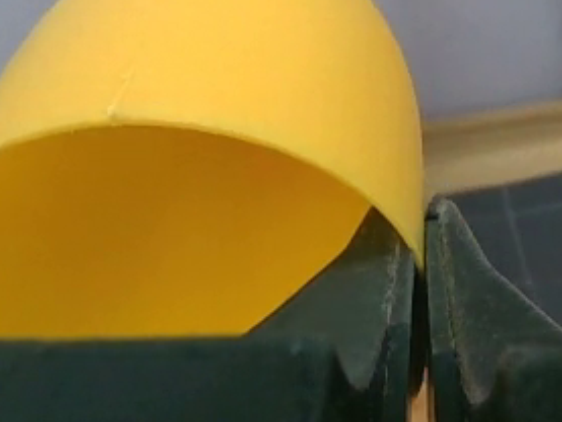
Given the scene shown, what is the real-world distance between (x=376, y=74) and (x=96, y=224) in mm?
65

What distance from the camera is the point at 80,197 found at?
0.16 m

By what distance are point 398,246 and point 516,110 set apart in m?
0.67

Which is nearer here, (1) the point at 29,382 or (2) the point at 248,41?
(1) the point at 29,382

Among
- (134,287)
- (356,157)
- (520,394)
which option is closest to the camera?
(520,394)

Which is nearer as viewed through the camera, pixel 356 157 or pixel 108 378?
pixel 108 378

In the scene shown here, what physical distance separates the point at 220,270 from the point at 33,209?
38mm

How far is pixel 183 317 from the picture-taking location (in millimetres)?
164

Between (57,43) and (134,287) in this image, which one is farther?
(134,287)

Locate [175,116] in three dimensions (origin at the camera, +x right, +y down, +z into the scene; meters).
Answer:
(-0.012, -0.011, 0.097)

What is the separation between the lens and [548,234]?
67.4 cm

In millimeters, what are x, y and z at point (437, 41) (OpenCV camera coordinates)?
(144, -157, 716)

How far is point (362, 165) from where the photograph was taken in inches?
4.35

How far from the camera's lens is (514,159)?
2.504ft

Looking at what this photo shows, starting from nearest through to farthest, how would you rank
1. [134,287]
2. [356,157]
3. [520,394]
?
[520,394], [356,157], [134,287]

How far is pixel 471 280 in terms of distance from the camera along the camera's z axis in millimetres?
99

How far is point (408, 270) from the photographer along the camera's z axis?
10.5cm

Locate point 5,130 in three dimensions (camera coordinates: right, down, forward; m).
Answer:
(-0.034, -0.010, 0.105)

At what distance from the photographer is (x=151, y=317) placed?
6.39 inches

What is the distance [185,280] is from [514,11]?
1.982 ft

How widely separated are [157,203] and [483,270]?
85mm

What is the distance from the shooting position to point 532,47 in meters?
0.73

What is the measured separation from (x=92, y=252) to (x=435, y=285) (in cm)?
8.2
